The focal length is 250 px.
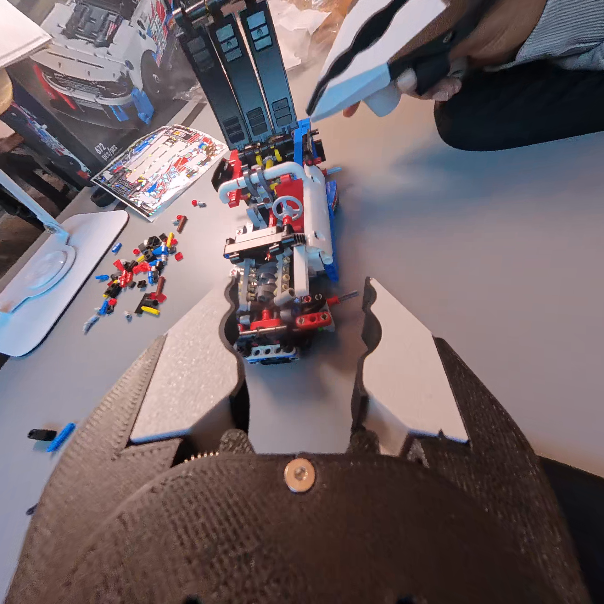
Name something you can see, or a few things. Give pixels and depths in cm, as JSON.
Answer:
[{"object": "sticker sheet", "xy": [160, 166], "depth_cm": 38.3}, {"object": "partly built lego car", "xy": [281, 241], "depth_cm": 17.7}, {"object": "grey counter", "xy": [457, 261], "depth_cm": 18.7}]

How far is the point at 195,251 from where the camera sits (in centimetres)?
28.7

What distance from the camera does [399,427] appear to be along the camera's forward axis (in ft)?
0.208

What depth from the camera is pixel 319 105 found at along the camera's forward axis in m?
0.202

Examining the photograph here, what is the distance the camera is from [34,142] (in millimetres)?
400

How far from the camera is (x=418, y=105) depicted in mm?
289

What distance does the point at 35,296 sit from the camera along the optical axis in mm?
333

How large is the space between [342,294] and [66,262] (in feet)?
1.259

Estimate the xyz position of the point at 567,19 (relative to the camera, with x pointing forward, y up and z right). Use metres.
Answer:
(0.179, 0.199, 0.188)

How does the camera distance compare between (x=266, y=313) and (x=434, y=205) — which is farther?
(x=434, y=205)

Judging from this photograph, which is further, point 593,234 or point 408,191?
point 408,191

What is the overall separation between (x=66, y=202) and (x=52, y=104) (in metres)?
1.660

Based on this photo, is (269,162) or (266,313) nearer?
(266,313)

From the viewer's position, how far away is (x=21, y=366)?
280mm

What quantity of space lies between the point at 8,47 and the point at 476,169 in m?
0.518

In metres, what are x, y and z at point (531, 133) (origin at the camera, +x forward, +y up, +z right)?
(0.210, 0.140, 0.190)

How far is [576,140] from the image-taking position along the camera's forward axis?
0.675 ft

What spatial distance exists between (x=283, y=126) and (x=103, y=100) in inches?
15.83
